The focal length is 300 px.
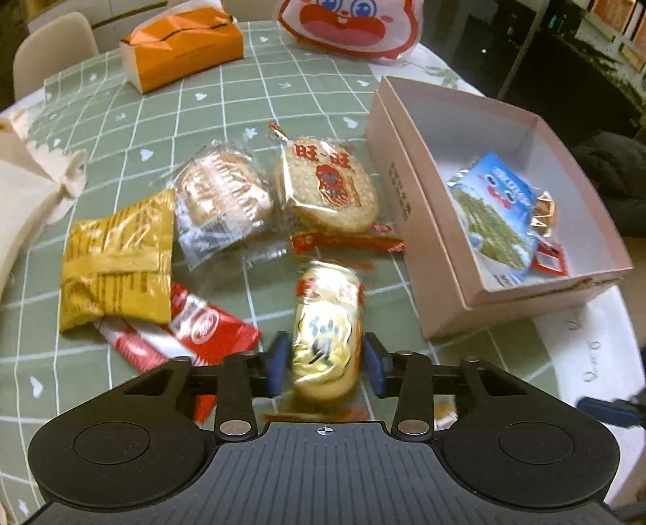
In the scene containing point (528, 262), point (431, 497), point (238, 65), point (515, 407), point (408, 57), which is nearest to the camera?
point (431, 497)

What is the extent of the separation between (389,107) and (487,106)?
0.121 meters

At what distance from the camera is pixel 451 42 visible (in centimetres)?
204.0

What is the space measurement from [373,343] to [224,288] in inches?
4.00

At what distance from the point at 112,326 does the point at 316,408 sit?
0.134m

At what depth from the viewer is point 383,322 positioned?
0.604ft

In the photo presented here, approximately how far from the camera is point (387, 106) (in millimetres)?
210

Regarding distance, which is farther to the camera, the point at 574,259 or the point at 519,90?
the point at 519,90

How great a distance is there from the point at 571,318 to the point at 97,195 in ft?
1.422

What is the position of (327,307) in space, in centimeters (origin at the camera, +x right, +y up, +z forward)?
(0.2, -2.1, 15.7)

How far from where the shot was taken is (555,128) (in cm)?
140.2

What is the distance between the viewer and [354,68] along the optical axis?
0.350 metres

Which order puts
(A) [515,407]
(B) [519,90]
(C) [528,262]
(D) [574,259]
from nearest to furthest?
1. (A) [515,407]
2. (C) [528,262]
3. (D) [574,259]
4. (B) [519,90]

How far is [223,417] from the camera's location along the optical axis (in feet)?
0.208

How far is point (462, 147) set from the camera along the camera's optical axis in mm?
278

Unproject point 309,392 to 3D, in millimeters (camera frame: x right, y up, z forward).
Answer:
(-7, -62, 140)

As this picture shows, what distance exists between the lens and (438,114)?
24.4 centimetres

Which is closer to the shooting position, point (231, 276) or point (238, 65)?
point (231, 276)

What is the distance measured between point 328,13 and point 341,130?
22.5 centimetres

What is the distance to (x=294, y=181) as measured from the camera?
181 mm

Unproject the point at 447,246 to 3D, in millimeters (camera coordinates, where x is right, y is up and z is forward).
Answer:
(65, 11, 151)

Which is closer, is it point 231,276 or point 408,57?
point 231,276

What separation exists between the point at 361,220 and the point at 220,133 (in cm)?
16.7
